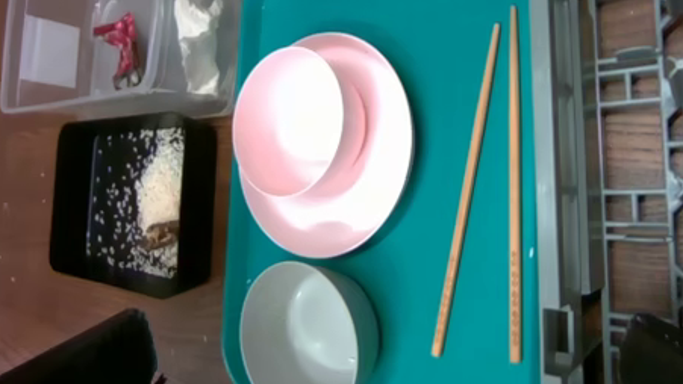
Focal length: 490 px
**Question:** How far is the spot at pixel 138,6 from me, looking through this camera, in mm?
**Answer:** About 620 millimetres.

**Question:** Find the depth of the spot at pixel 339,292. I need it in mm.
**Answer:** Estimated at 367 millimetres.

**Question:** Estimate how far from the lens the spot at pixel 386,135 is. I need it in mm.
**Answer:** I'd estimate 374 millimetres.

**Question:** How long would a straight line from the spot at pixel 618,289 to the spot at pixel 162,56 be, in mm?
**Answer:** The distance is about 384 millimetres.

